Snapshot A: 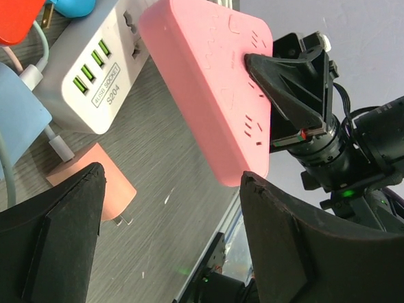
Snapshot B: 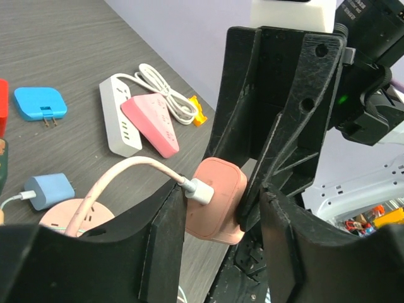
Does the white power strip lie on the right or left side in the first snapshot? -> left
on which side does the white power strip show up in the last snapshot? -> left
